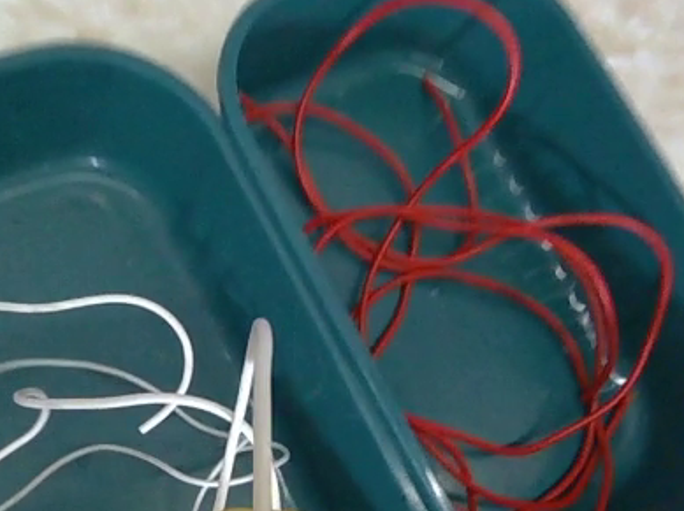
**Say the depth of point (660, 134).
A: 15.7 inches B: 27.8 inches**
A

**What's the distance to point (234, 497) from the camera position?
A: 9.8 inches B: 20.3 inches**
A

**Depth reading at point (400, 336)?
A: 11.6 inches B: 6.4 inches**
A

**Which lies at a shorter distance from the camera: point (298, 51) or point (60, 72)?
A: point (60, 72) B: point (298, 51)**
A

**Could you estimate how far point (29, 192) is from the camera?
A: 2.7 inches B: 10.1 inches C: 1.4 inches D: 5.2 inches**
B

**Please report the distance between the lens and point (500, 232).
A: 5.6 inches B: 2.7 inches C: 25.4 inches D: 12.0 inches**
D

